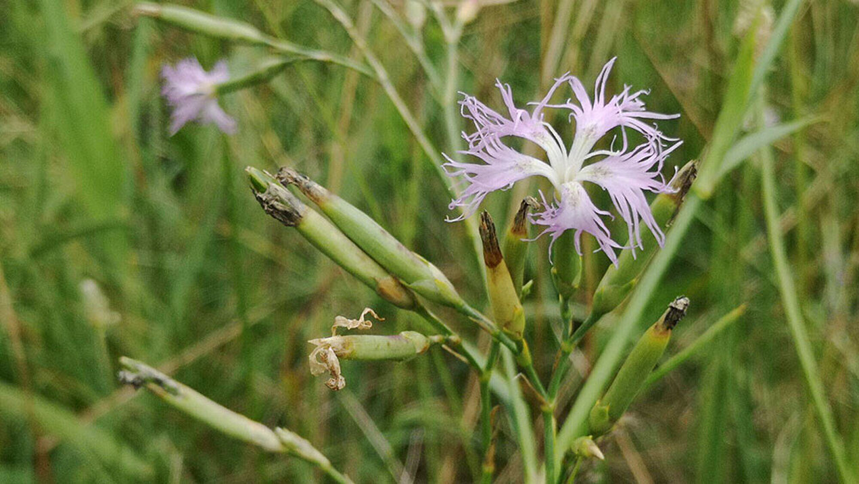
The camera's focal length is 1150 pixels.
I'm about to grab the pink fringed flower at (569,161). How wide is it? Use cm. 3.2
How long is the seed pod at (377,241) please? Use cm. 3.4
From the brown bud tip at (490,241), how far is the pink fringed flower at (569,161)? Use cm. 1.9
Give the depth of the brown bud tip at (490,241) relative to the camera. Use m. 0.167
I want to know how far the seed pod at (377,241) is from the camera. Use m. 0.174
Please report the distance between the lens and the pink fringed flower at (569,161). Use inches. 6.9
